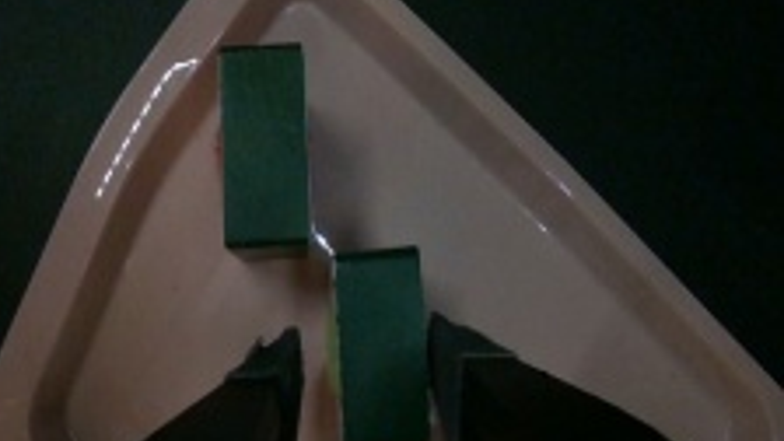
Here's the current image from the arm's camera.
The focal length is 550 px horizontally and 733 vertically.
Query: Any idea how wide the dark green toy sushi block near (264, 89) is (cm)? Just the number.
Result: 1.9
